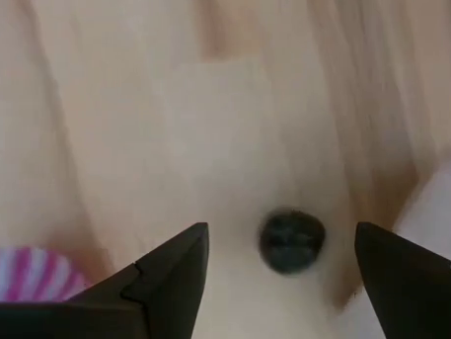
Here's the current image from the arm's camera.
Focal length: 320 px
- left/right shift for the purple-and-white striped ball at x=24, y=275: Left: 95 mm.
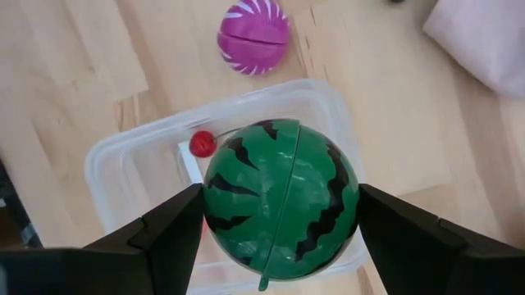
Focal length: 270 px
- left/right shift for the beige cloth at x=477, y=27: Right: 144 mm.
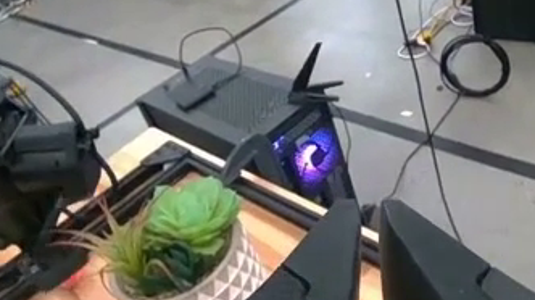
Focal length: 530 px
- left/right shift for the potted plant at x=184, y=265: Left: 132 mm.
